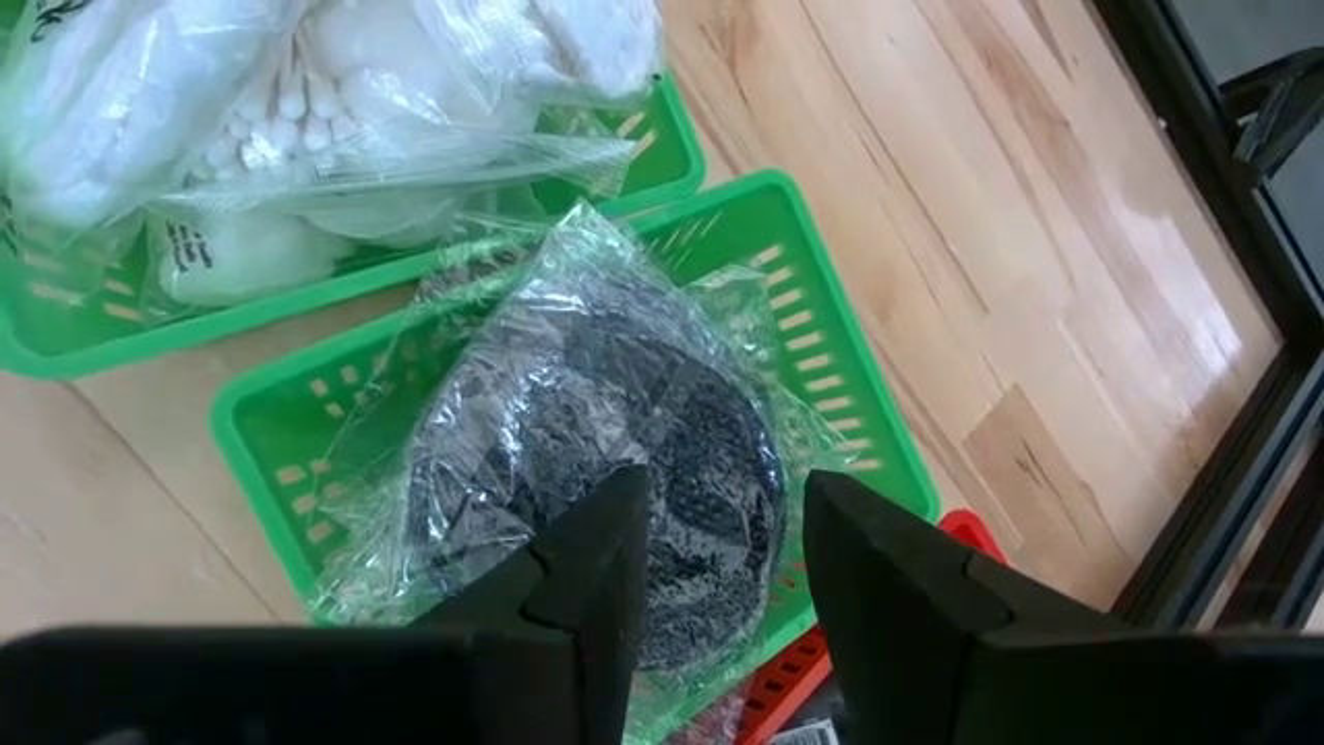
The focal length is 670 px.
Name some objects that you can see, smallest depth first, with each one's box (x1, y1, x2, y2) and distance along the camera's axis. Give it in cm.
1. clear plastic bag: [0, 0, 302, 242]; 11.8 cm
2. green plastic basket: [0, 77, 705, 379]; 12.5 cm
3. clear plastic bag: [414, 0, 664, 108]; 12.5 cm
4. green plastic basket: [213, 172, 937, 718]; 13.9 cm
5. clear plastic bag: [151, 118, 635, 236]; 14.0 cm
6. black item in plastic: [408, 279, 786, 671]; 14.5 cm
7. clear plastic bag: [314, 205, 844, 733]; 14.5 cm
8. clear plastic bag: [141, 186, 552, 323]; 15.2 cm
9. red plastic basket: [736, 509, 1007, 745]; 17.5 cm

